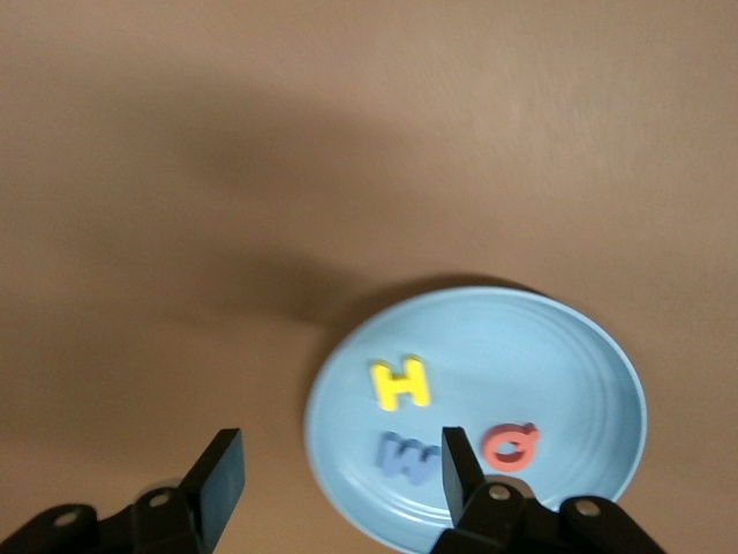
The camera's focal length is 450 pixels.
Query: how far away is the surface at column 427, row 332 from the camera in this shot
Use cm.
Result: 26.2
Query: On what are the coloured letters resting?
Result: On the round plate
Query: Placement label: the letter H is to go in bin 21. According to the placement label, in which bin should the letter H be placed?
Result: Bin 21
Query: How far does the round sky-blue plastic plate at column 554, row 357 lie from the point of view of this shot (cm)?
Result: 26.2
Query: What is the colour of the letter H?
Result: Yellow
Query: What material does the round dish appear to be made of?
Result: The round dish appears to be made of plastic.
